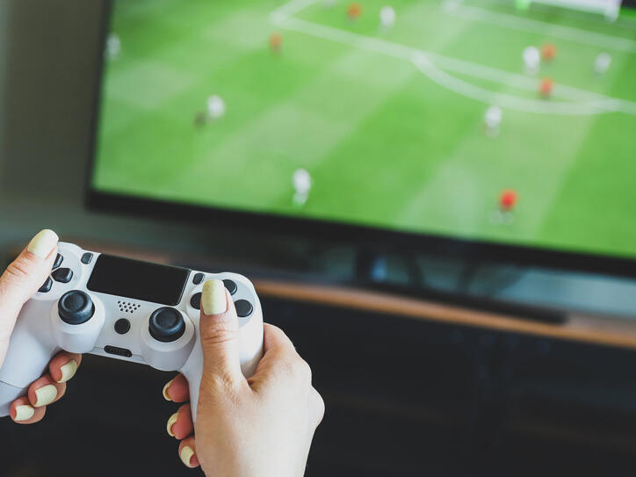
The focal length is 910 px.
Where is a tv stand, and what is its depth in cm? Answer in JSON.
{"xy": [441, 296], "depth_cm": 97.4}
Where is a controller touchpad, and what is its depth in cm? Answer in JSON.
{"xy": [138, 279], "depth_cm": 55.7}
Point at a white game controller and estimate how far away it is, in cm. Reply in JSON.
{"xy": [120, 321], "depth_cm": 54.2}
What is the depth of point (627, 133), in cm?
98.3
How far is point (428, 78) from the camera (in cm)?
101.0
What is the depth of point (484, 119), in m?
1.00
